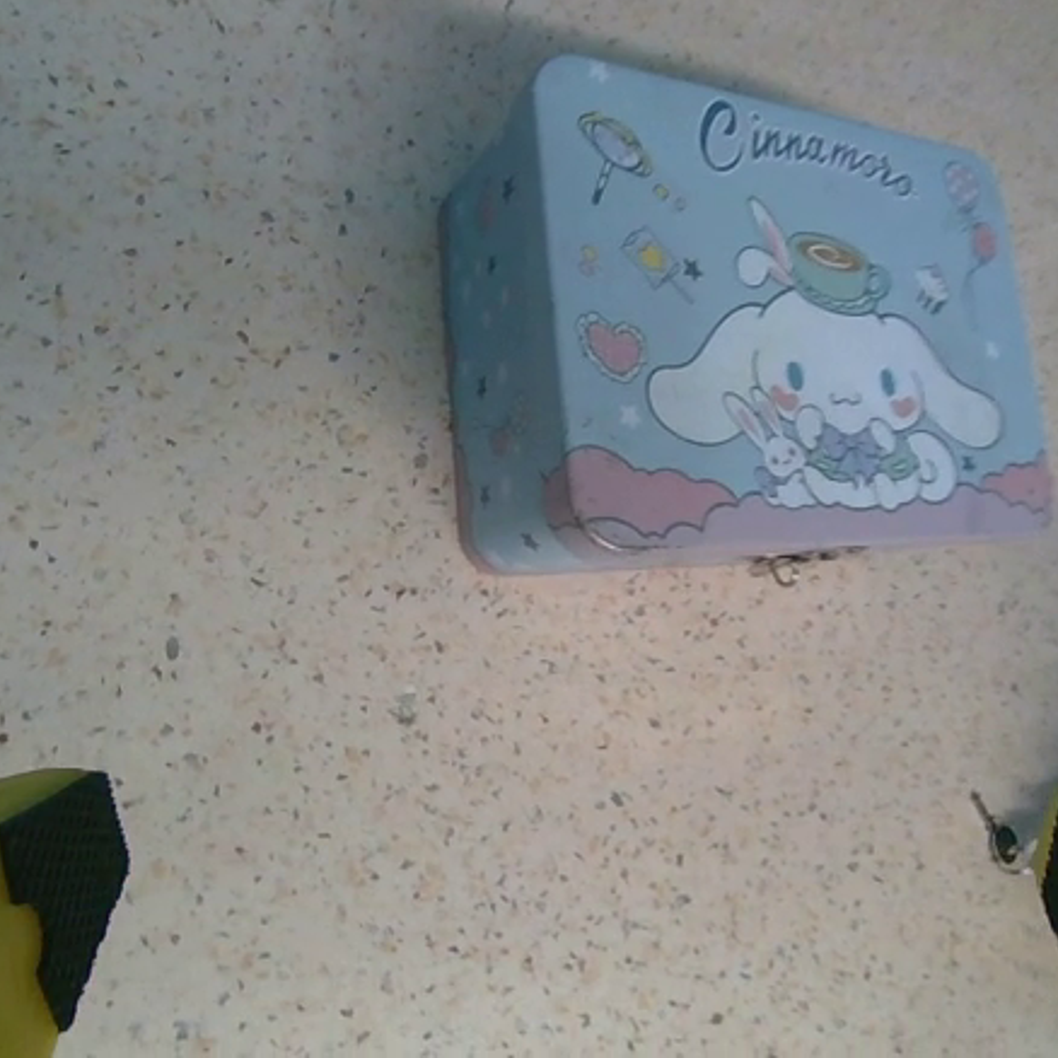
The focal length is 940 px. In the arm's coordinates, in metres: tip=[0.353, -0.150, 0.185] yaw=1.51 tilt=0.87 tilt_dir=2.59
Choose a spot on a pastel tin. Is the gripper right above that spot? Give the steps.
Pastel tin: at (740, 339)
Going straight down, the gripper lands at: (242, 766)
Gap right in the image ~ 0.101 m
Gap up in the image ~ 0.108 m
Image right, in the arm's axes = (cos(yaw), sin(yaw)) = (cos(1.51), sin(1.51)) = (0.061, 0.998)
Image up, in the arm's axes = (-sin(yaw), cos(yaw)) = (-0.998, 0.061)
Move = gap right * image right + gap up * image up = 0.101 * (0.061, 0.998) + 0.108 * (-0.998, 0.061) = (-0.102, 0.107) m
New position = tip + move = (0.353, -0.150) + (-0.102, 0.107) = (0.251, -0.043) m
Length of the move = sqrt((-0.102)**2 + 0.107**2) = 0.148 m
Lined up (within 0.02 m)? 0.148 >= 0.02, so no
